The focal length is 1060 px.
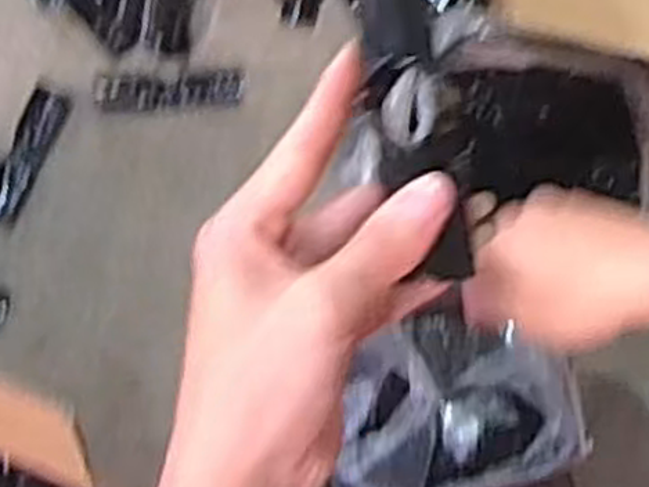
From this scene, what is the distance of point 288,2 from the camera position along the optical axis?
0.947 m

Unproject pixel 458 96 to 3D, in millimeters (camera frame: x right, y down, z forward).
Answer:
(108, -119, 848)

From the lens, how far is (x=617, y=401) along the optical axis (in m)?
0.859

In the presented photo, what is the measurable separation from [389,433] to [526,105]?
29.6 cm

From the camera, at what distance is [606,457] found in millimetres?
853

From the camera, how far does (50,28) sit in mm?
952

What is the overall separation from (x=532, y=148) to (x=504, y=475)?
26.1 cm

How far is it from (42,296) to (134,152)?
14.3cm

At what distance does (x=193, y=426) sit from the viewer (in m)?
0.359

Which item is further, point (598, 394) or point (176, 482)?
point (598, 394)

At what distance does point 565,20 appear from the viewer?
72.3 centimetres

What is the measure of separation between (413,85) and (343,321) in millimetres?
484

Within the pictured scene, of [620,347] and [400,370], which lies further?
[620,347]

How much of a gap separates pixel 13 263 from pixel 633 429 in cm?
53.1

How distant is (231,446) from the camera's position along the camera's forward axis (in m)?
0.349

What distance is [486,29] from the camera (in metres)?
0.836

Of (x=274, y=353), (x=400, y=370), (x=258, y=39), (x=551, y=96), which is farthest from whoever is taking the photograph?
(x=258, y=39)

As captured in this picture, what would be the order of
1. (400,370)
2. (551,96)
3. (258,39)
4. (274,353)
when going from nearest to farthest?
(274,353) < (400,370) < (551,96) < (258,39)

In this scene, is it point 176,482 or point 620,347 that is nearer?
point 176,482

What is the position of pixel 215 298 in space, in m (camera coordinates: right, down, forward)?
(-0.038, 0.019, 0.375)

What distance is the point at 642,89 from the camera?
82.7 cm

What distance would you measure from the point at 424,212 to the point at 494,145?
0.509 meters

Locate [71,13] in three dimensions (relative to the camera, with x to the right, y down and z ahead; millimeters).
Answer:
(-222, -203, 942)
